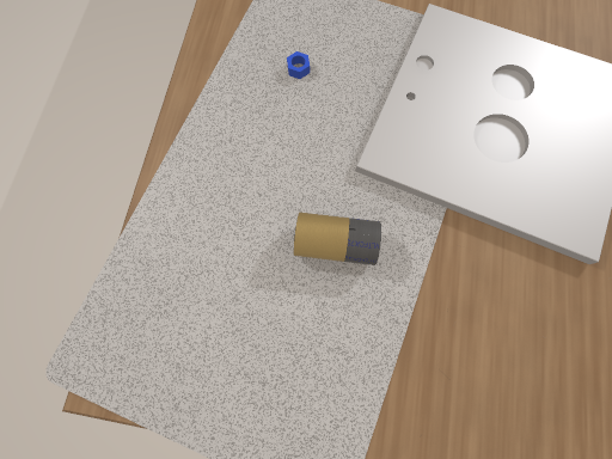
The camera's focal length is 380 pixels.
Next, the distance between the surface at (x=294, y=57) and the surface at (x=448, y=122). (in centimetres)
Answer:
15
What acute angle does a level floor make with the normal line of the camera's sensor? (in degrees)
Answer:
74
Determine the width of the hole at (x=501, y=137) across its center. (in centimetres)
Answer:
4
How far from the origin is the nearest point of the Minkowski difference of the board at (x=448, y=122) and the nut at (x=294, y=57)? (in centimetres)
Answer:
7
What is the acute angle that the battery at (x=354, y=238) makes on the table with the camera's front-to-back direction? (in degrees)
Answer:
81
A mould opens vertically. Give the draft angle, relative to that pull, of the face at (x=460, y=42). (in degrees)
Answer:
90
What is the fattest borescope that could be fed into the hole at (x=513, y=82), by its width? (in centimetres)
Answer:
4
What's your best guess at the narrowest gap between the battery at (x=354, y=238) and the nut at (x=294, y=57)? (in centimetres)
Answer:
13
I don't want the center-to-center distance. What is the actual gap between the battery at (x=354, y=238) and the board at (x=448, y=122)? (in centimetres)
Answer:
4
